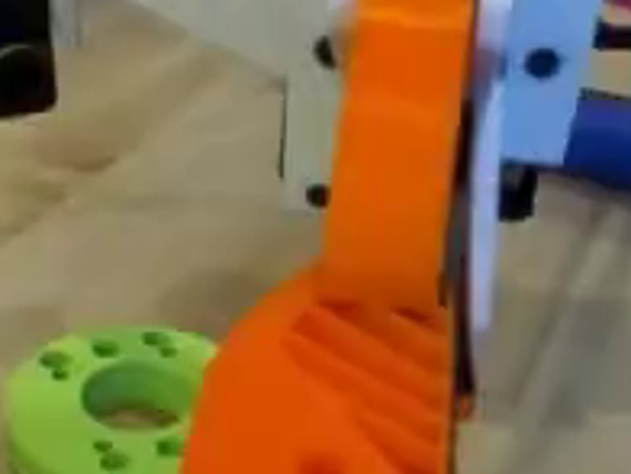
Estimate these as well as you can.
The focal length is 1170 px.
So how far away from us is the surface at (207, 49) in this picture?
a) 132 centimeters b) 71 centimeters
b)

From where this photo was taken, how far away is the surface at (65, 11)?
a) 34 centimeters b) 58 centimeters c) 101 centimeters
a)

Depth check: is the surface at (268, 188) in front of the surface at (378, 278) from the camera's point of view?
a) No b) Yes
a)

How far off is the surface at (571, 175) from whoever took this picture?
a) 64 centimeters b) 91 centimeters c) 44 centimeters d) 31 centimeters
a)

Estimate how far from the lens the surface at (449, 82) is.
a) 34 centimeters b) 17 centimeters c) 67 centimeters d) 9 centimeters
b)

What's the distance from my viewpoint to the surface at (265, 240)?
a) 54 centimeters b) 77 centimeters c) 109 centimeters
a)

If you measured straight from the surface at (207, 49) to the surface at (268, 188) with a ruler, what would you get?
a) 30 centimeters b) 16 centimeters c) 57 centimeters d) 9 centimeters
b)

